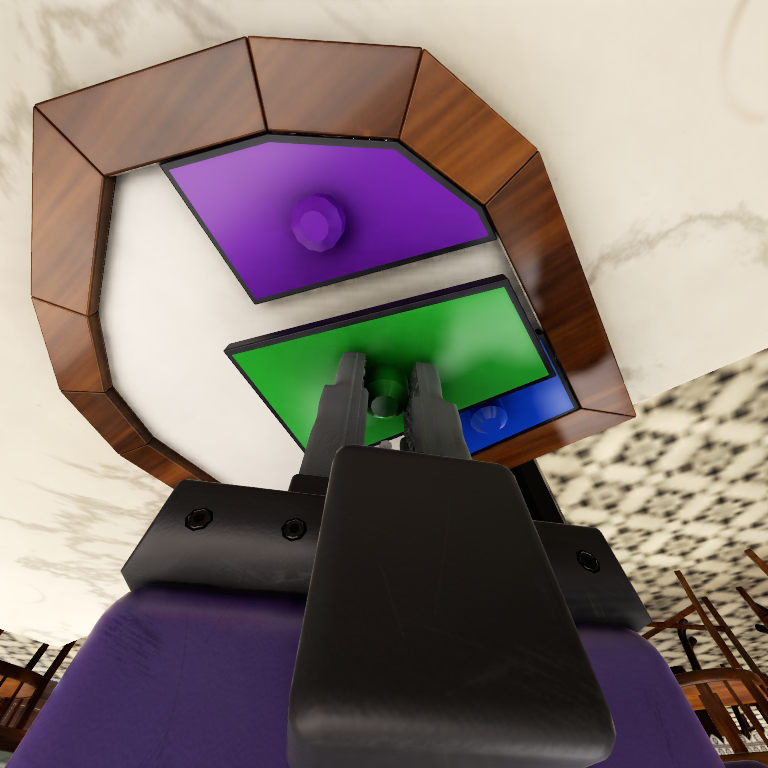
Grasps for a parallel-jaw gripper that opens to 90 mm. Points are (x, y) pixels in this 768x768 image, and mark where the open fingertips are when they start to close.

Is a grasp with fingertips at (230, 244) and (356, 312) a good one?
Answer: No

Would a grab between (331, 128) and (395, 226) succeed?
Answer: No

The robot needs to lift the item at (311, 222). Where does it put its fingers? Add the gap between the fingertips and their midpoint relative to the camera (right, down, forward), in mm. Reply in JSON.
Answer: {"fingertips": [[285, 174], [352, 261]], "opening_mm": 44, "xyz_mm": [-28, -73, 150]}

